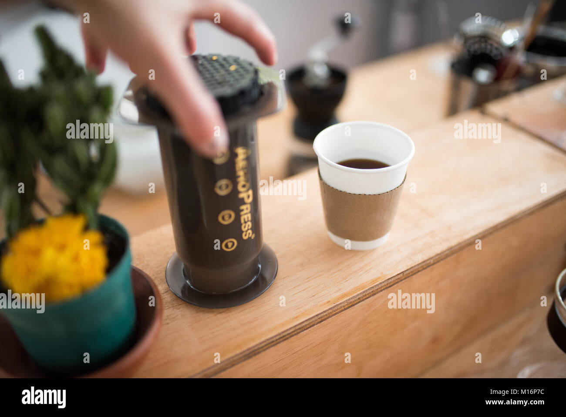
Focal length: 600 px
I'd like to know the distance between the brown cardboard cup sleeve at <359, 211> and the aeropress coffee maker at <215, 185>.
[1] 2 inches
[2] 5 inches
[2] 5 inches
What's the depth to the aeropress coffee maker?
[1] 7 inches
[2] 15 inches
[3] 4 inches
[2] 15 inches
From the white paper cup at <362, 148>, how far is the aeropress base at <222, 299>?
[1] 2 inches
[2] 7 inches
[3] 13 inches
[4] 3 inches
[2] 7 inches
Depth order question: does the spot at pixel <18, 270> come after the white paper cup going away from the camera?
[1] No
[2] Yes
[1] No
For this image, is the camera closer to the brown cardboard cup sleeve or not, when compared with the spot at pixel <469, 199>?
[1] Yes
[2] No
[1] Yes
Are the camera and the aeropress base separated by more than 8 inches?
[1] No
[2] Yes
[2] Yes
